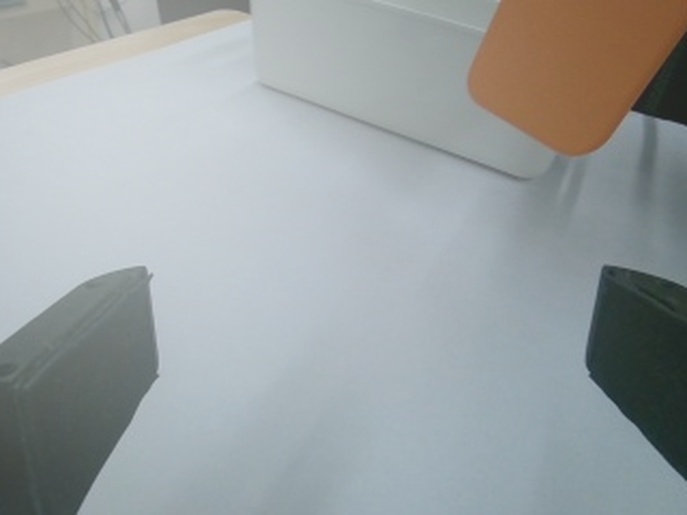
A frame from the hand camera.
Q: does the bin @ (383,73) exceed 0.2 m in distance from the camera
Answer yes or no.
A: Yes.
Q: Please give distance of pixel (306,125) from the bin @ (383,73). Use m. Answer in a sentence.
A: A string stretched from pixel (306,125) to the bin @ (383,73) would measure 0.072 m.
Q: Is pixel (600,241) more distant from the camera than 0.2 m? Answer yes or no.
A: Yes.
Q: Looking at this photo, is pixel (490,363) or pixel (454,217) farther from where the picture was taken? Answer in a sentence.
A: In this photo, of pixel (490,363) and pixel (454,217), the more distant one is pixel (454,217).
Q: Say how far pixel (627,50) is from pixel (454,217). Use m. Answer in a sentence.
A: distance from pixel (627,50) to pixel (454,217) is roughly 0.137 m
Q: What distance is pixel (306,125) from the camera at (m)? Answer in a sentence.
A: Pixel (306,125) appears at a camera distance of 0.377 m.
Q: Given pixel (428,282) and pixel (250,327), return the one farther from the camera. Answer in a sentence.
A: Between pixel (428,282) and pixel (250,327), the more distant from the lens is pixel (428,282).
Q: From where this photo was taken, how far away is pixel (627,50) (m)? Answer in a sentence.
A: Pixel (627,50) has a depth from the camera of 0.195 m.
